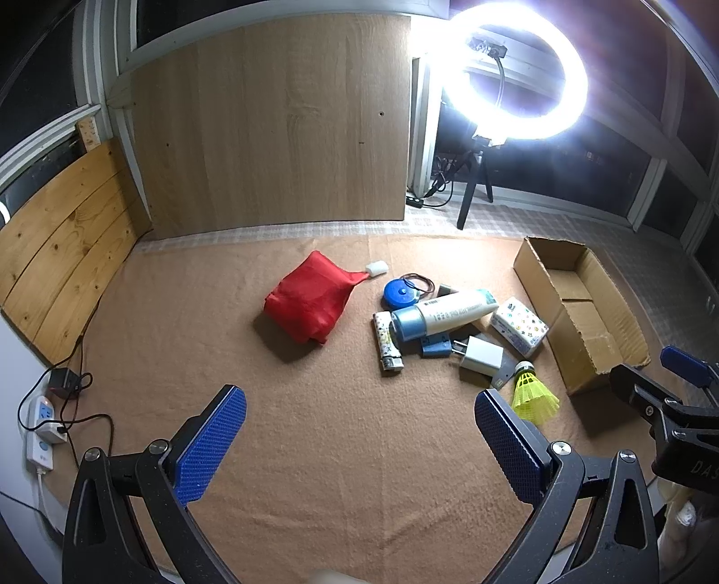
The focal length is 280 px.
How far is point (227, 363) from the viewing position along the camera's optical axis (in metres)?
0.312

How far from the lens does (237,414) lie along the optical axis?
0.096 meters

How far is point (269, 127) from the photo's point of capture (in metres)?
0.391

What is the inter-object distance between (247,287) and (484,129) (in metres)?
0.511

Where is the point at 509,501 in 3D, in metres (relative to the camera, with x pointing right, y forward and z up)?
(0.155, 0.204, -0.203)

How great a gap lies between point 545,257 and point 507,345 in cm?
21.3

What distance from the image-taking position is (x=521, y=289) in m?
0.399

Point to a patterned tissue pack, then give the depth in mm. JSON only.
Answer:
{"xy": [518, 324], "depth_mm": 320}

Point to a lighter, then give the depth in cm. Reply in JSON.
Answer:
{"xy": [389, 348], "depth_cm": 32.0}

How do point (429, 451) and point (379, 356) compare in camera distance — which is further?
point (379, 356)

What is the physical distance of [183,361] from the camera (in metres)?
0.310

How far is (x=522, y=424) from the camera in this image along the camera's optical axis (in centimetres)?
7.7

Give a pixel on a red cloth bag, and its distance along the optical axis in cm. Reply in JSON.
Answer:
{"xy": [313, 301], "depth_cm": 32.3}

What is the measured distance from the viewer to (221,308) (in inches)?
14.53

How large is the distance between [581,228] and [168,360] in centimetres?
96.1

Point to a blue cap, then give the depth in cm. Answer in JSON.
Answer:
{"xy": [409, 324], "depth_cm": 31.7}

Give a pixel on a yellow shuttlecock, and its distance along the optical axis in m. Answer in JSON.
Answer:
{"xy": [534, 395], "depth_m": 0.231}

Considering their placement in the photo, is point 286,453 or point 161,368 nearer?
point 286,453

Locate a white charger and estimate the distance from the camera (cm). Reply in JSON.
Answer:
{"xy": [481, 358], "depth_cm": 29.4}

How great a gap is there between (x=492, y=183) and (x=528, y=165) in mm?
124

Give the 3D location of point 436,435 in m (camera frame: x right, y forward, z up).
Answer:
(0.079, 0.260, -0.135)

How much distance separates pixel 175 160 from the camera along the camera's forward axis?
0.398 m

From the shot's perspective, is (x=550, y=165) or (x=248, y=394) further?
(x=550, y=165)
